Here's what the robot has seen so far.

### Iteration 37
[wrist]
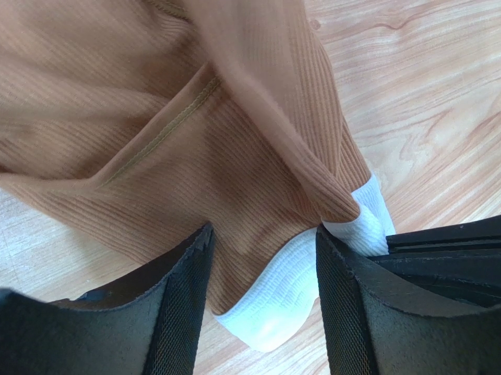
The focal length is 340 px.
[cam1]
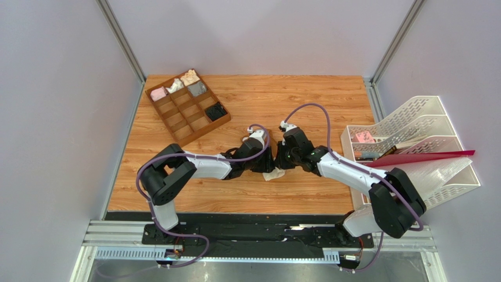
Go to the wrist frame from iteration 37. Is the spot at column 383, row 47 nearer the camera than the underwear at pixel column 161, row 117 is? No.

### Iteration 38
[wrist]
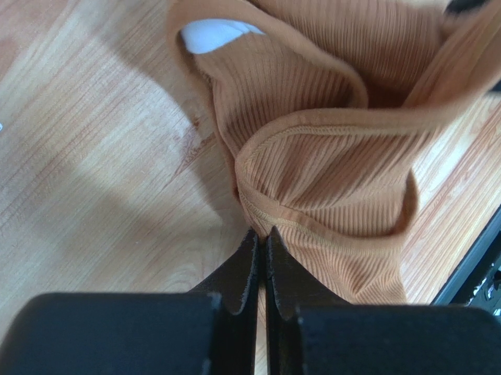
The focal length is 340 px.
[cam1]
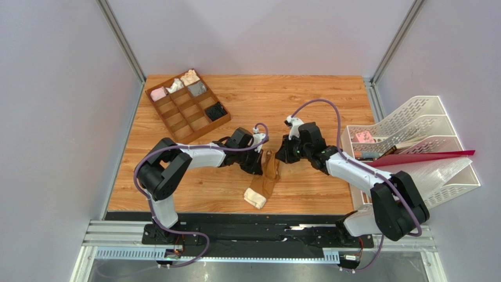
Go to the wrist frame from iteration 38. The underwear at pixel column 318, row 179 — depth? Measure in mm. 132 millimetres.
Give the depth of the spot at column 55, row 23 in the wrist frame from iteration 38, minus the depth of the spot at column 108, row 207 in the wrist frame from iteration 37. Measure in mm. -23 millimetres.

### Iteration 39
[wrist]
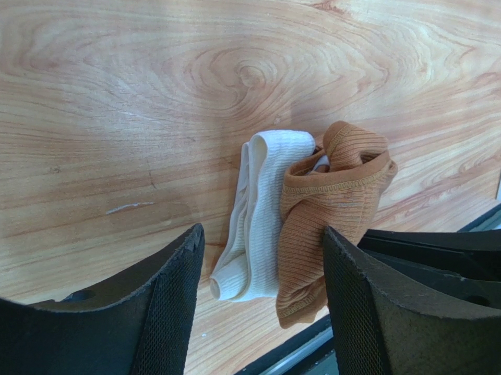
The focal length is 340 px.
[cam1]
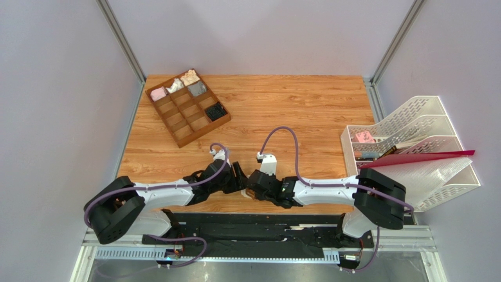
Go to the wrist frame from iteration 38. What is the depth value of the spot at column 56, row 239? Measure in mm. 118 millimetres.
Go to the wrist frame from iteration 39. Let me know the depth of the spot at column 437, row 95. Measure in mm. 264 millimetres.
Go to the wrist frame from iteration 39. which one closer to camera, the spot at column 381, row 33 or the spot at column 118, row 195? The spot at column 118, row 195.
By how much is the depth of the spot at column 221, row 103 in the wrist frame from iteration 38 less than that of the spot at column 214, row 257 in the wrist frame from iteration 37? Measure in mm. 24 millimetres.
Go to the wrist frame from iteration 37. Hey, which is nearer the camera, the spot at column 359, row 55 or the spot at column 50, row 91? The spot at column 50, row 91.
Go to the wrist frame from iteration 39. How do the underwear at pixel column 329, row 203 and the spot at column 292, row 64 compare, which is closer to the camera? The underwear at pixel column 329, row 203.
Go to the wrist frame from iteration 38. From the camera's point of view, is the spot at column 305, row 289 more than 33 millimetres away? Yes.
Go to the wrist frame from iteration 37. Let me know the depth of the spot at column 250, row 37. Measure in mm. 125 millimetres.
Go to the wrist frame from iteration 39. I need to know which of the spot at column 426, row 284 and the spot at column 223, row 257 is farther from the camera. The spot at column 223, row 257.
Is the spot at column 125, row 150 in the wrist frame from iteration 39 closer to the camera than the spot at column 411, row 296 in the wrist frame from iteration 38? Yes.
